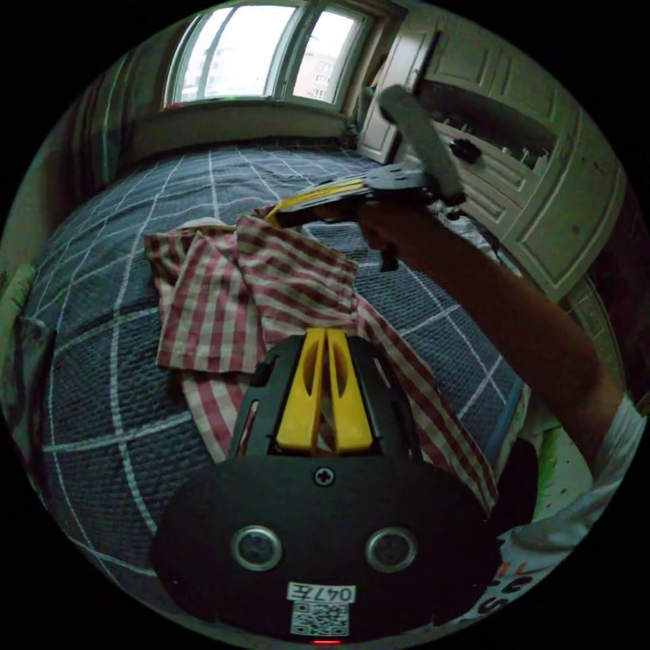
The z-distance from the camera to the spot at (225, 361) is 168 millimetres.
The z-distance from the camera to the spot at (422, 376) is 203 millimetres.
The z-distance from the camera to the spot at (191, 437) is 129 millimetres.
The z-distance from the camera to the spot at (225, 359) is 168 millimetres.
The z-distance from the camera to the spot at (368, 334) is 224 millimetres.
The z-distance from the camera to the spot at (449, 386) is 243 millimetres.
